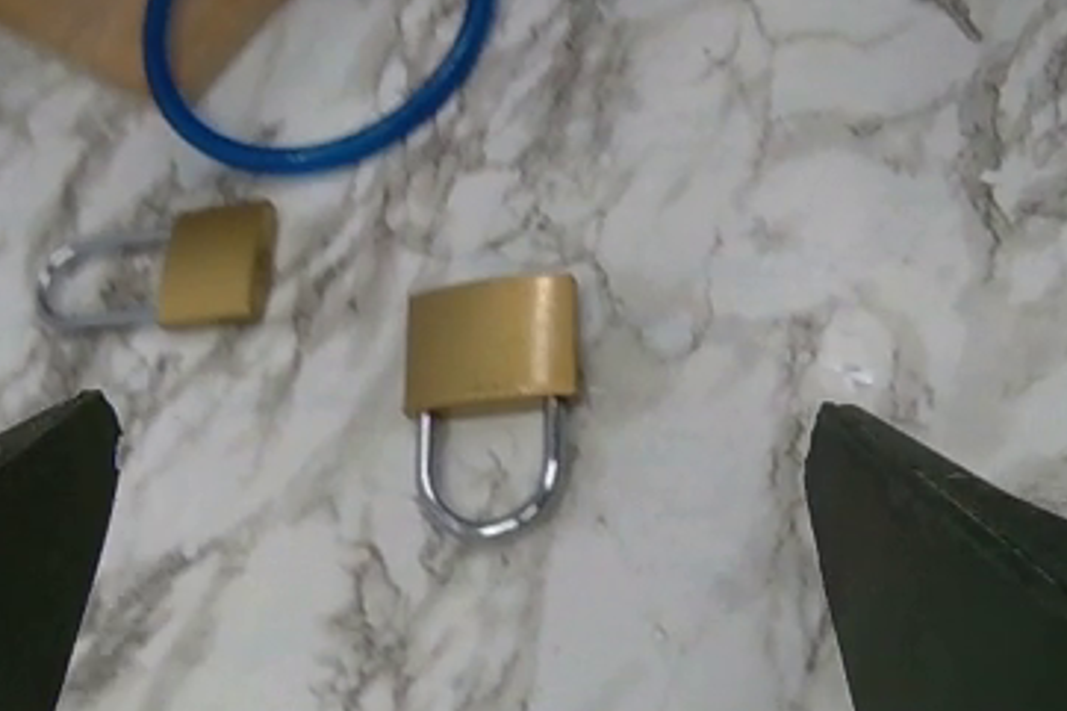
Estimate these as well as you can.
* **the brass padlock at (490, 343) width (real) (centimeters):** 6.0
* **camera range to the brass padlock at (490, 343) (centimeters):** 43.0
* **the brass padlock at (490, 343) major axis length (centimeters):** 9.7
